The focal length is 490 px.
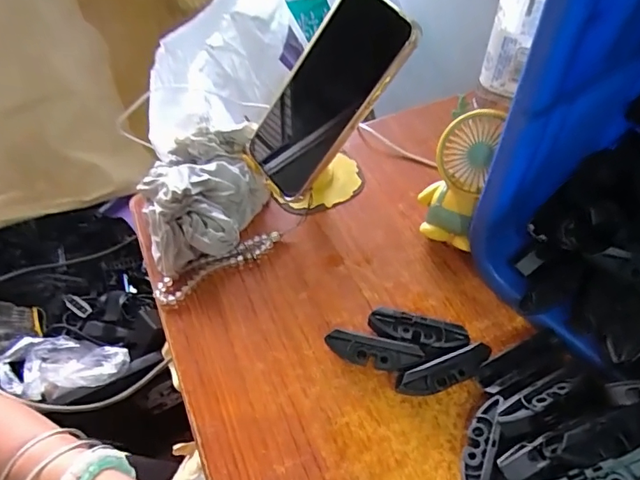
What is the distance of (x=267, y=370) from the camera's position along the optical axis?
352mm

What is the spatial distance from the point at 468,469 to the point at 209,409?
6.96 inches

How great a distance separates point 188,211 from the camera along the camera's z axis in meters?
0.41

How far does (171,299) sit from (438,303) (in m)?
0.21

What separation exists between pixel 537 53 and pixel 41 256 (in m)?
0.91

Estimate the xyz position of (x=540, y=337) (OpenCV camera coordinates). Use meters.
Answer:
(0.157, 0.070, 0.348)

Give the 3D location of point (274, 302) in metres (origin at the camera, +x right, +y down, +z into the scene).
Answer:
(-0.036, 0.050, 0.385)

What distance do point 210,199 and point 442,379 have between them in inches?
9.39

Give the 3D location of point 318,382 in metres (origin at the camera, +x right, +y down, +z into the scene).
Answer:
(-0.001, 0.103, 0.346)

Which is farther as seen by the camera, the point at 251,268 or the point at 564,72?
the point at 251,268

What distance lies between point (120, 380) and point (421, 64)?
3.213 ft

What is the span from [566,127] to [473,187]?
8.2 centimetres

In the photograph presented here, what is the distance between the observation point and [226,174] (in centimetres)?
43.7

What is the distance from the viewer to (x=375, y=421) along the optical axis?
0.33 meters

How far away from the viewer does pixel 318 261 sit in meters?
0.42

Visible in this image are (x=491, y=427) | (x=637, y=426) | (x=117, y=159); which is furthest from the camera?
(x=117, y=159)

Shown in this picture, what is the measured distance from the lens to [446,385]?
33.3cm

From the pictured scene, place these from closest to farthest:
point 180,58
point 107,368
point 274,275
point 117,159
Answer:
point 274,275
point 107,368
point 180,58
point 117,159

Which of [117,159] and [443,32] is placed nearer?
[117,159]

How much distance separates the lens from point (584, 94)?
0.31 m

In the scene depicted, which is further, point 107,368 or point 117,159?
point 117,159

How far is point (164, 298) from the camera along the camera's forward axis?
0.39 metres

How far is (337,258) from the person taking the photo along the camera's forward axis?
0.42 metres
